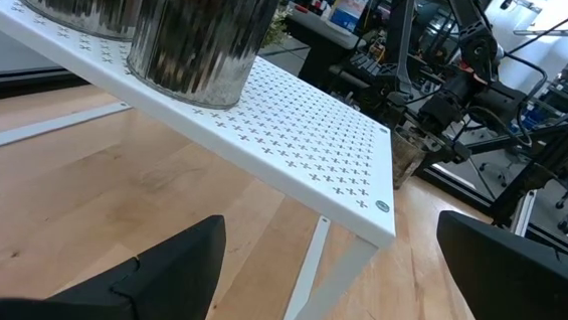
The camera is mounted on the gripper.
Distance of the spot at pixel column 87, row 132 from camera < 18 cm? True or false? false
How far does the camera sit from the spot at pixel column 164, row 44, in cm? 19.0 cm
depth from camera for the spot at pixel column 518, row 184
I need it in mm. 673 mm
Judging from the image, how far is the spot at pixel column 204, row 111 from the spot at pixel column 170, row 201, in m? 0.160 m
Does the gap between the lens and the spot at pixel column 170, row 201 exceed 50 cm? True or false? false
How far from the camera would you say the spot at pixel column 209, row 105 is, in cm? 21.2 cm
